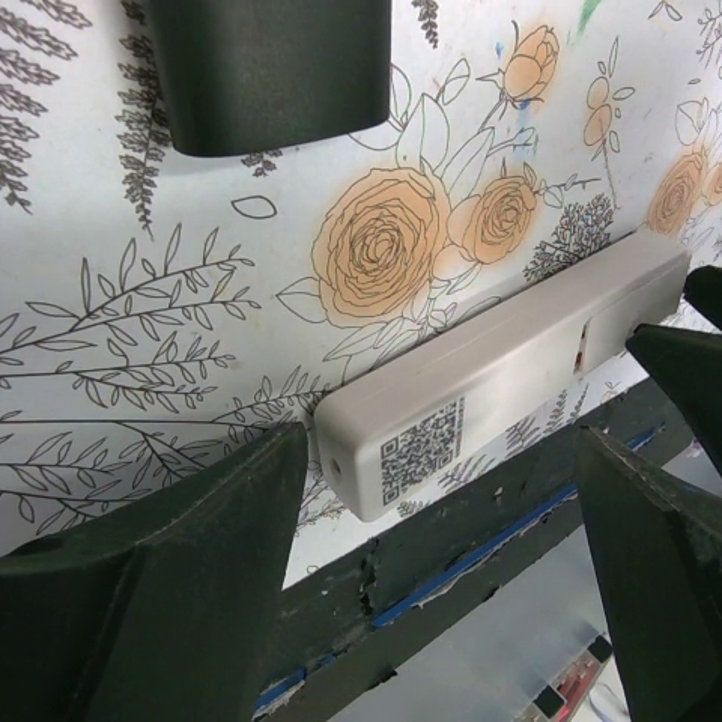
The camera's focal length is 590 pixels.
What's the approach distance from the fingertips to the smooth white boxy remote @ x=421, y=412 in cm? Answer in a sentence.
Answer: In the gripper's forward direction, the gap from the tips to the smooth white boxy remote measures 0.5 centimetres.
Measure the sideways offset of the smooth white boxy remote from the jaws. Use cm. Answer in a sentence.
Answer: The left/right displacement of the smooth white boxy remote relative to the tool tip is 0.5 centimetres left.
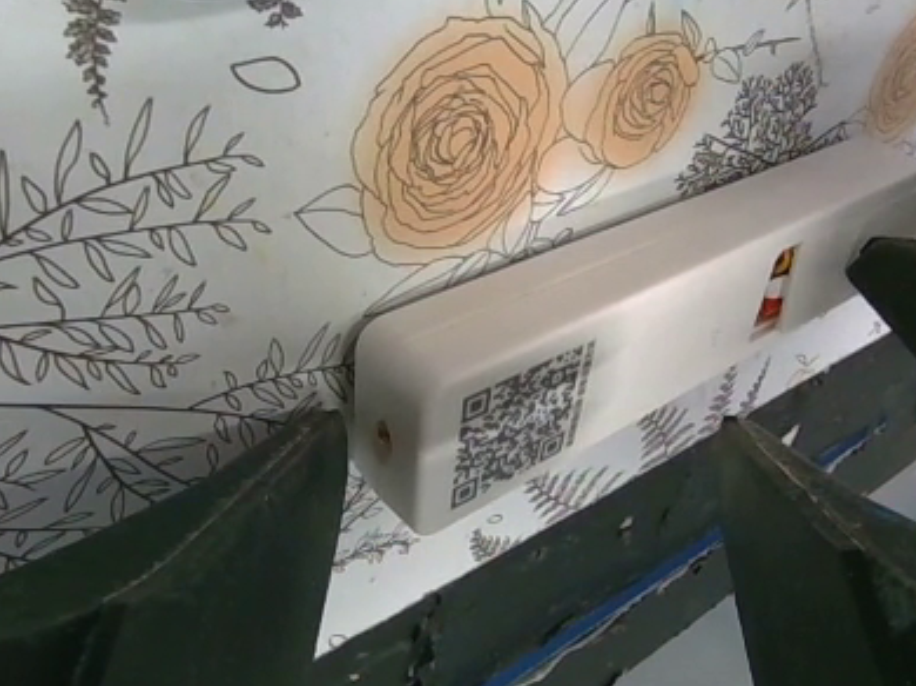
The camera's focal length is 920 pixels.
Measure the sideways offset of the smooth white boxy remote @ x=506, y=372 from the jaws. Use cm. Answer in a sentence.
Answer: The left/right displacement of the smooth white boxy remote relative to the tool tip is 0.4 centimetres left.
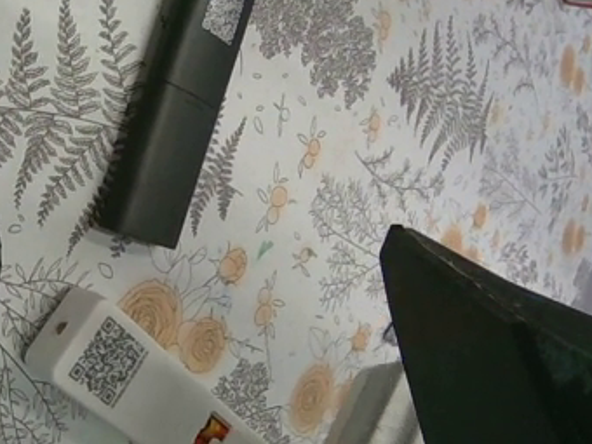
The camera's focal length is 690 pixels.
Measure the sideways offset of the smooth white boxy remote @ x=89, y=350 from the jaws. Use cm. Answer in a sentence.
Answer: The left/right displacement of the smooth white boxy remote @ x=89, y=350 relative to the tool tip is 3.7 centimetres left.
